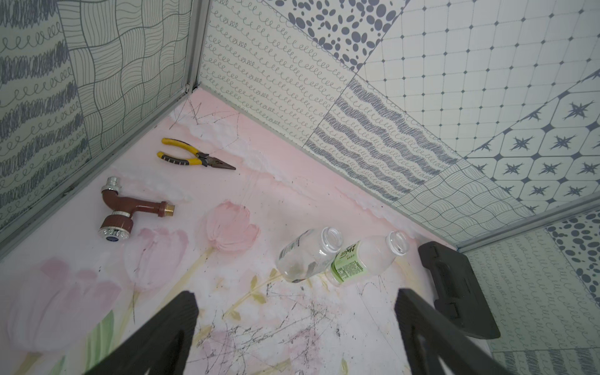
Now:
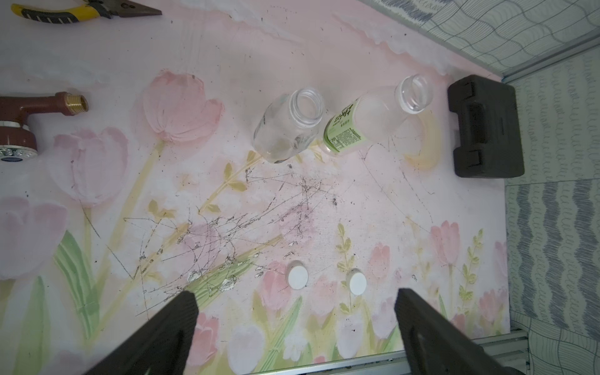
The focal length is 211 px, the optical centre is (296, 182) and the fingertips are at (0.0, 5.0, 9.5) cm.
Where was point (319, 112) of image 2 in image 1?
[339, 243]
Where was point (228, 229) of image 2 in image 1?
[243, 341]
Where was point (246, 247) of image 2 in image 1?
[256, 367]
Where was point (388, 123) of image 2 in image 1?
[381, 262]
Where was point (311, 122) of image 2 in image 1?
[335, 249]
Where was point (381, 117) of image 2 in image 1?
[376, 256]
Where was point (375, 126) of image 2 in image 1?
[373, 262]
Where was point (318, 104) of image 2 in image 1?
[338, 238]
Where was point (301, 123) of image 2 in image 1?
[328, 248]
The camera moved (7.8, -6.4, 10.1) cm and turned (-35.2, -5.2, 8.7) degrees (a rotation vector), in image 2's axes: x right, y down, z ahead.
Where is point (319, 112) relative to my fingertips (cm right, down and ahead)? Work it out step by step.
In image 1: (339, 243)
Lens distortion: small
Without the rotation = (339, 243) rotated by (35.2, 5.2, -8.7) degrees = (360, 100)
Parallax in x = 360 − 319 = 41 px
Pixels from centre = 360 − 296 = 64 px
Depth = (focal length × move right − pixels from centre × move ahead) / parallax = (211 × 7.8 − 64 × 10.1) / 41 = (1645.8 − 646.4) / 41 = 999.4 / 41 = 24.4 cm
Right of the camera ≈ 2.7 cm
Down from the camera ≈ -7.6 cm
Offset = (right, down, depth) − fingertips = (2.7, -7.6, 24.4) − (0.0, 5.0, 9.5) = (2.7, -12.6, 14.9) cm
Is that point where the fingertips would close? no
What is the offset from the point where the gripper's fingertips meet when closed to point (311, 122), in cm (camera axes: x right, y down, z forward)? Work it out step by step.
In image 1: (335, 249)
Lens distortion: small
Without the rotation = (335, 249) rotated by (35.2, 5.2, -8.7) degrees = (356, 107)
Parallax in x = 356 − 311 = 45 px
Pixels from centre = 356 − 296 = 60 px
Depth = (focal length × move right − pixels from centre × move ahead) / parallax = (211 × 7.8 − 60 × 10.1) / 45 = (1645.8 − 606) / 45 = 1039.8 / 45 = 23.1 cm
Right of the camera ≈ 1.7 cm
Down from the camera ≈ -6.1 cm
Offset = (right, down, depth) − fingertips = (1.7, -6.1, 23.1) − (0.0, 5.0, 9.5) = (1.7, -11.1, 13.6) cm
Is that point where the fingertips would close? no
